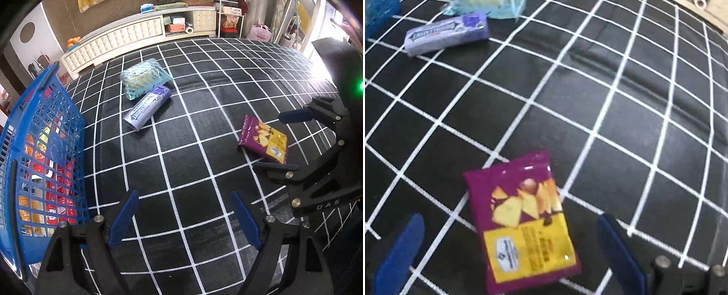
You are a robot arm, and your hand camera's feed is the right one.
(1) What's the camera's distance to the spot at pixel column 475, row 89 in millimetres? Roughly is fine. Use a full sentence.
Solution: In this image, the depth of the spot at pixel column 475, row 89 is roughly 165 millimetres.
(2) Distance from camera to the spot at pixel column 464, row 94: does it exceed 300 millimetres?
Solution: no
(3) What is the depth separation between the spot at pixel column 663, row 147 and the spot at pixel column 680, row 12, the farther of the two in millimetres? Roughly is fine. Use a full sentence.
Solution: Subtracting the depth of the spot at pixel column 663, row 147 from that of the spot at pixel column 680, row 12 gives 96 millimetres.
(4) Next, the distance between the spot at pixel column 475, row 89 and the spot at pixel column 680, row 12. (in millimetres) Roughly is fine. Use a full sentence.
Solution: Taking depth into account, the spot at pixel column 475, row 89 and the spot at pixel column 680, row 12 are 320 millimetres apart.
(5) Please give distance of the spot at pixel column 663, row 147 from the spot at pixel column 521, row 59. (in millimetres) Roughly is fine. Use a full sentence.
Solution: The segment joining the spot at pixel column 663, row 147 and the spot at pixel column 521, row 59 has a length of 135 millimetres.
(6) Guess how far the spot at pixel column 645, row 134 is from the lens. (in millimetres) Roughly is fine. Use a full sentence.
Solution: The spot at pixel column 645, row 134 lies at roughly 162 millimetres from the camera.
